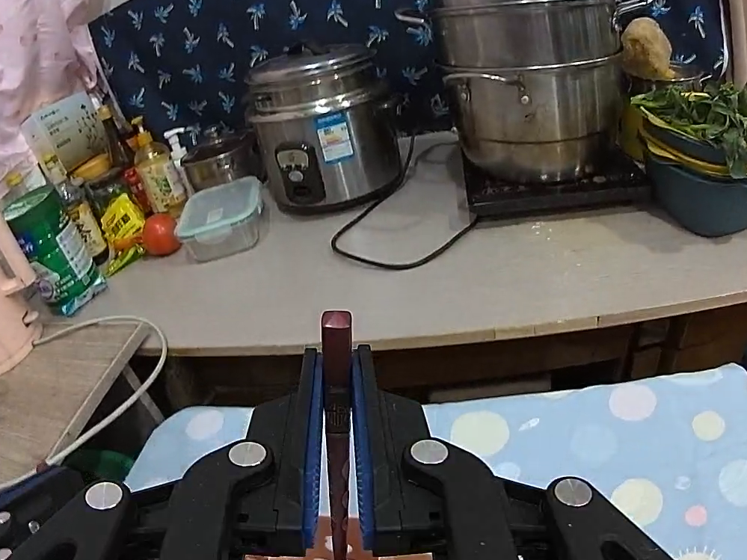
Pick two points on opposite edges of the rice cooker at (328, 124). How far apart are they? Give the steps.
Actual size ~ 23.4 cm
Edge pixels: (260, 148), (392, 103)
Size in pixels = sqrt((392 - 260)**2 + (148 - 103)**2) = 139 px
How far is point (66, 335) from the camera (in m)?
0.605
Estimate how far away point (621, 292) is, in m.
0.450
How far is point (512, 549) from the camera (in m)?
0.051
